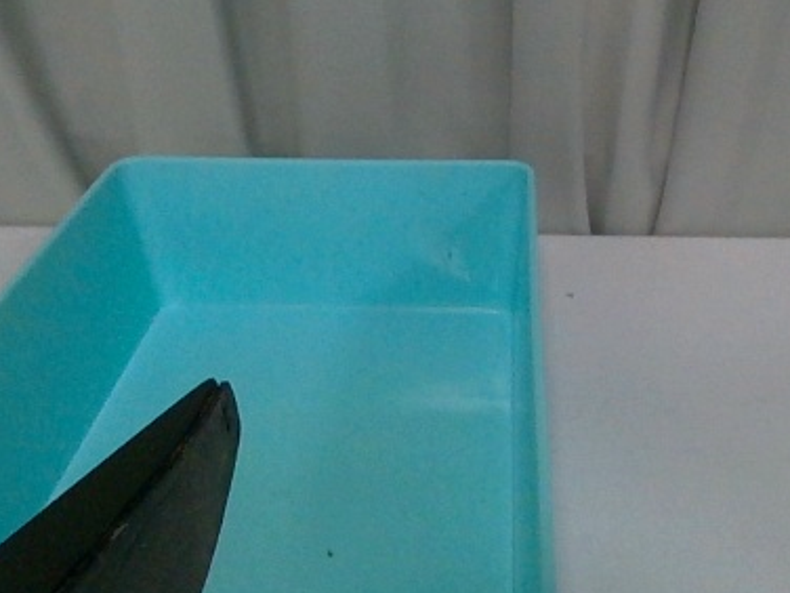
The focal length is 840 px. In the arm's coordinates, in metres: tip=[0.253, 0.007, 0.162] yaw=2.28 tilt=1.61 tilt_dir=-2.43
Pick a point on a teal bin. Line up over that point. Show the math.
Teal bin: pixel (26, 348)
Spot straight below the gripper: below the picture
Offset right in the picture ≈ -0.224 m
Offset up in the picture ≈ 0.238 m
Picture right, in the arm's axes = (cos(yaw), sin(yaw)) = (cos(2.28), sin(2.28)) = (-0.651, 0.759)
Picture up, in the arm's axes = (-sin(yaw), cos(yaw)) = (-0.759, -0.651)
Move = offset right × picture right + offset up × picture up = -0.224 × (-0.651, 0.759) + 0.238 × (-0.759, -0.651) = (-0.035, -0.325) m
Target = tip + move = (0.253, 0.007) + (-0.035, -0.325) = (0.218, -0.318) m
Distance to move = √((-0.035)² + (-0.325)²) = 0.327 m
Lined up before moving (within 0.02 m)? 0.327 ≥ 0.02, so no
